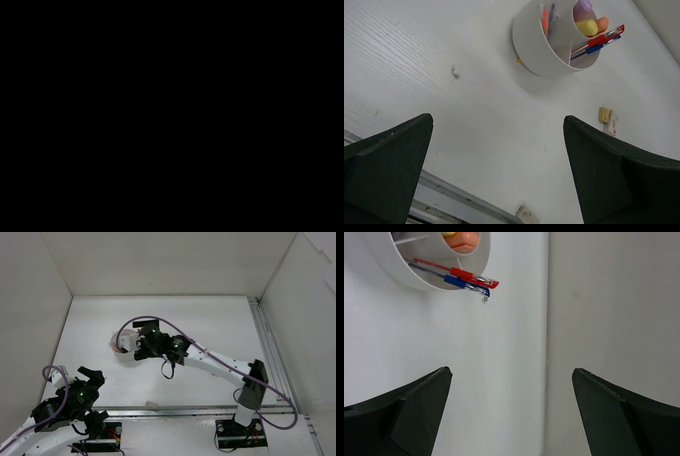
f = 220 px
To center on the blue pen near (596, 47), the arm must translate right.
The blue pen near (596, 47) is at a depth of 37.2cm.
